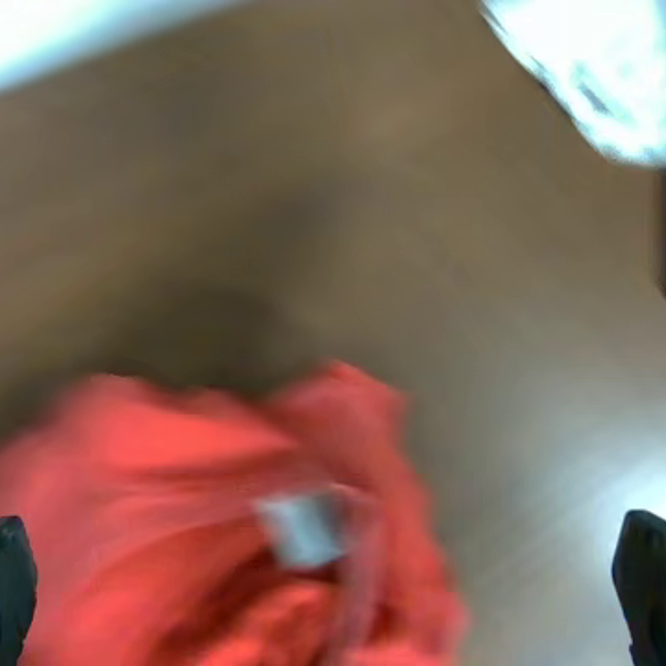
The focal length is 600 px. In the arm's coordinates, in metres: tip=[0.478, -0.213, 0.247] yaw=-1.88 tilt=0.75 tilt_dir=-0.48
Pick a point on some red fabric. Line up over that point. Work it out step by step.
Red fabric: pixel (132, 481)
Going straight down, the gripper lands at: (264, 521)
Gap right in the picture ≈ -0.059 m
Gap up in the picture ≈ 0.017 m
Picture right, in the arm's axes = (cos(yaw), sin(yaw)) = (cos(-1.88), sin(-1.88)) = (-0.304, -0.953)
Picture up, in the arm's axes = (-sin(yaw), cos(yaw)) = (0.953, -0.304)
Move = gap right × picture right + gap up × picture up = -0.059 × (-0.304, -0.953) + 0.017 × (0.953, -0.304) = (0.034, 0.051) m
New position = tip + move = (0.478, -0.213) + (0.034, 0.051) = (0.512, -0.162) m
Distance to move = √(0.034² + 0.051²) = 0.061 m
Already lined up (within 0.02 m)? 0.061 ≥ 0.02, so no
